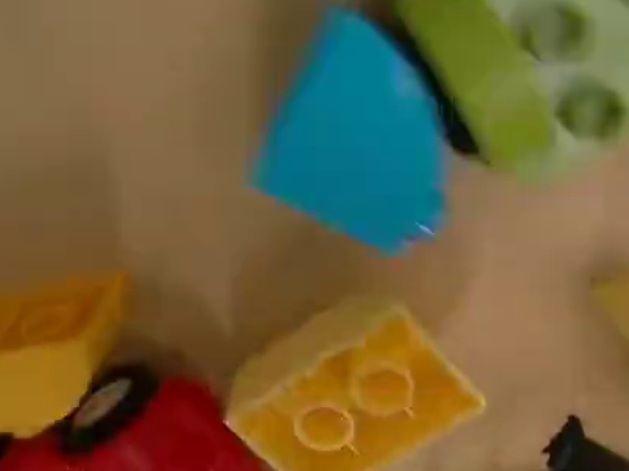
The breadth of the blue block located at (x=351, y=156) is about 0.028 meters.
Measured from the camera, the blue block located at (x=351, y=156) is 0.099 meters away.
